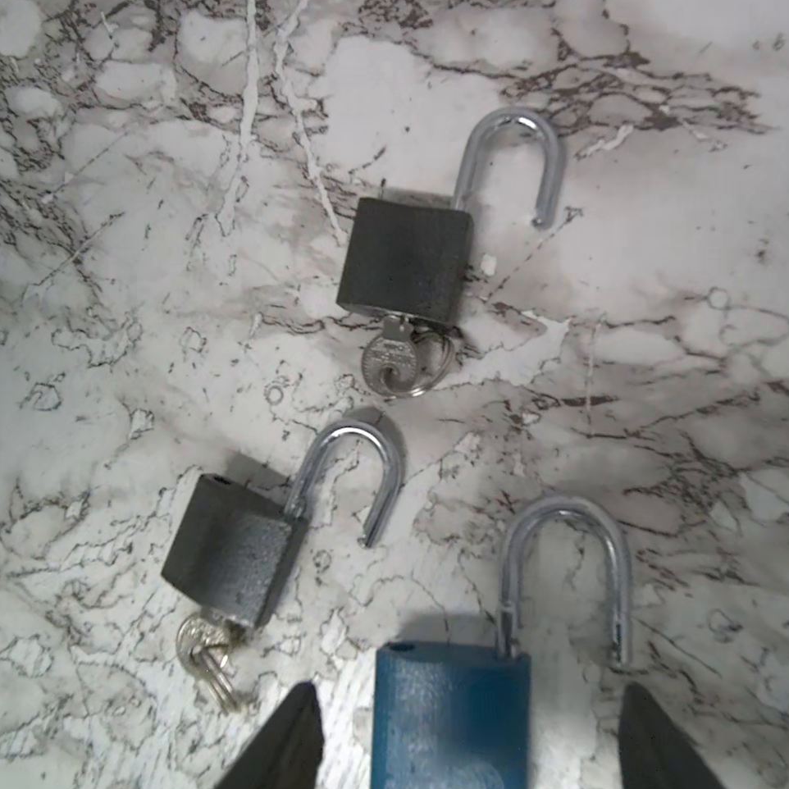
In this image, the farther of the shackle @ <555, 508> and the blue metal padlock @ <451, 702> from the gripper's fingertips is the shackle.
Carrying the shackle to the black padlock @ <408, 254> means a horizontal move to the left in the frame.
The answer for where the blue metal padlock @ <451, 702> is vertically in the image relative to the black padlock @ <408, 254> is down.
